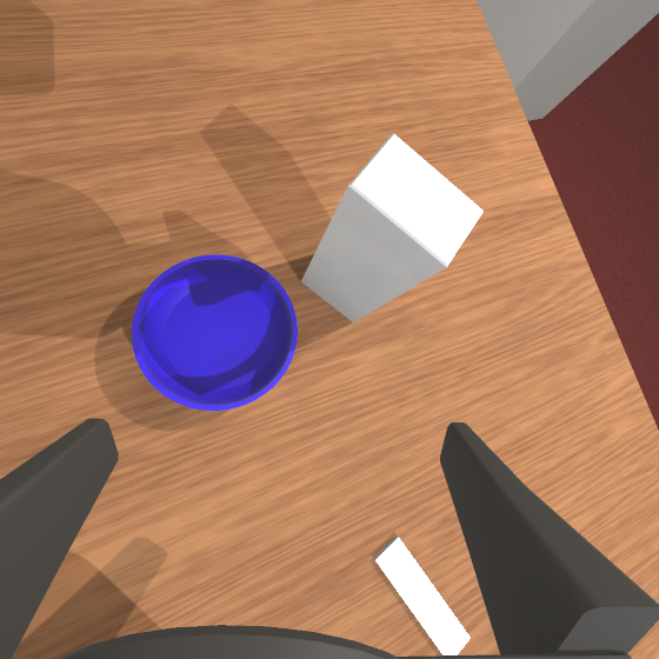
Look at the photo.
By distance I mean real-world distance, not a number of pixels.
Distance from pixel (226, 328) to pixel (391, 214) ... 0.13 m
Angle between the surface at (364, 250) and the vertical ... 0 deg
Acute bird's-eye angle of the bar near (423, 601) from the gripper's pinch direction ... 53 deg
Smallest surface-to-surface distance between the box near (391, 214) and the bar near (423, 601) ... 0.14 m
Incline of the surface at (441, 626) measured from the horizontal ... 0 deg
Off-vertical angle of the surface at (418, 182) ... 90 deg
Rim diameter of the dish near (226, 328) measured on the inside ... 0.08 m
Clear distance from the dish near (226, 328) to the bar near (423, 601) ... 0.13 m
